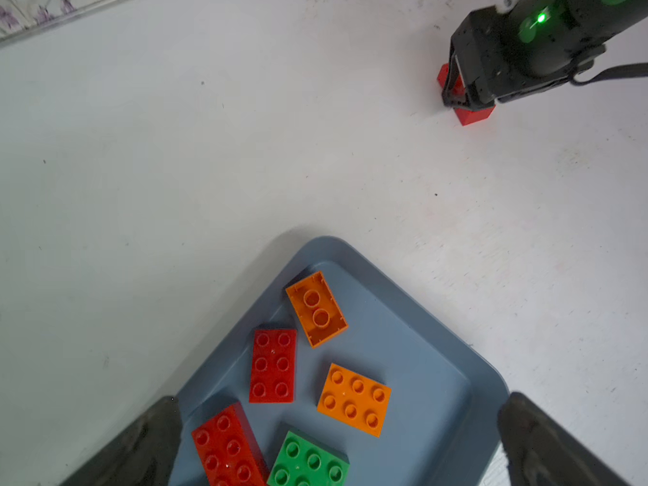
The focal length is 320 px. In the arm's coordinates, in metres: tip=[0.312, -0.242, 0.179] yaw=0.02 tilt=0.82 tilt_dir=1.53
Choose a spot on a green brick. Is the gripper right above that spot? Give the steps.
Green brick: at (308, 474)
Going straight down, the gripper lands at: (331, 374)
Error right in the image ≈ -0.015 m
Error up in the image ≈ -0.058 m
Image right, in the arm's axes = (cos(yaw), sin(yaw)) = (cos(0.02), sin(0.02)) = (1.000, 0.020)
Image up, in the arm's axes = (-sin(yaw), cos(yaw)) = (-0.020, 1.000)
Move = error right * image right + error up * image up = -0.015 * (1.000, 0.020) + (-0.058) * (-0.020, 1.000) = (-0.014, -0.058) m
Target = tip + move = (0.312, -0.242) + (-0.014, -0.058) = (0.298, -0.300) m
Distance to move = sqrt((-0.014)^2 + (-0.058)^2) = 0.060 m
Lined up (within 0.02 m)? 0.060 >= 0.02, so no
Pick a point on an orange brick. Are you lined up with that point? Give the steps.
Orange brick: at (356, 398)
Going straight down, the gripper lands at: (331, 374)
Error right in the image ≈ 0.018 m
Error up in the image ≈ -0.014 m
Image right, in the arm's axes = (cos(yaw), sin(yaw)) = (cos(0.02), sin(0.02)) = (1.000, 0.020)
Image up, in the arm's axes = (-sin(yaw), cos(yaw)) = (-0.020, 1.000)
Move = error right * image right + error up * image up = 0.018 * (1.000, 0.020) + (-0.014) * (-0.020, 1.000) = (0.018, -0.014) m
Target = tip + move = (0.312, -0.242) + (0.018, -0.014) = (0.330, -0.256) m
Distance to move = sqrt(0.018^2 + (-0.014)^2) = 0.023 m
Lined up (within 0.02 m)? 0.023 >= 0.02, so no
